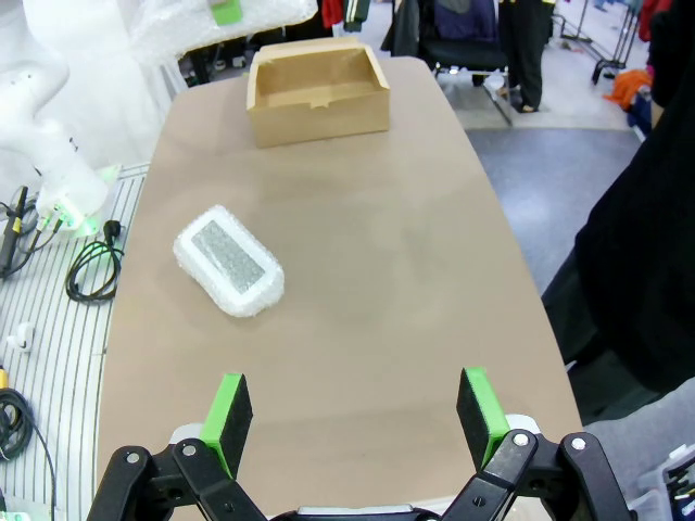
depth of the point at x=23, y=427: 20.2 inches
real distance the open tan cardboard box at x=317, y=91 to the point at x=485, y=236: 18.6 inches
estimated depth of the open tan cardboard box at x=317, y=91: 30.4 inches
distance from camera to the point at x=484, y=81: 93.6 inches
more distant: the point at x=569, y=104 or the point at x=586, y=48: the point at x=586, y=48
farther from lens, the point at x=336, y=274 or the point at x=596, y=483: the point at x=336, y=274
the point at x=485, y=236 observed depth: 21.5 inches
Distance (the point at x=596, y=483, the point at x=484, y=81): 110.0 inches
